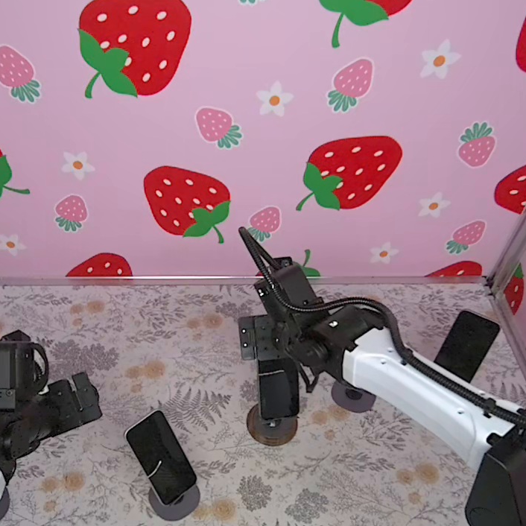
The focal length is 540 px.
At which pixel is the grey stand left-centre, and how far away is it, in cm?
(175, 510), 89.9 cm
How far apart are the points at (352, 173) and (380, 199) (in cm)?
8.8
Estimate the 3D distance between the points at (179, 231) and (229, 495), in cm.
55.6
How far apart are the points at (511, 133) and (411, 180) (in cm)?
18.7
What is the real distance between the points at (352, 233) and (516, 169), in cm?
32.9
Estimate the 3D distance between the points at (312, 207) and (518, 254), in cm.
46.9
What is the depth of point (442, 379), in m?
0.542
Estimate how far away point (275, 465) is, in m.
0.956
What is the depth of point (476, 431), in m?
0.505
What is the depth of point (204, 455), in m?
0.967
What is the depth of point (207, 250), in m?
1.206
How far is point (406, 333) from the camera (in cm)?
114.6
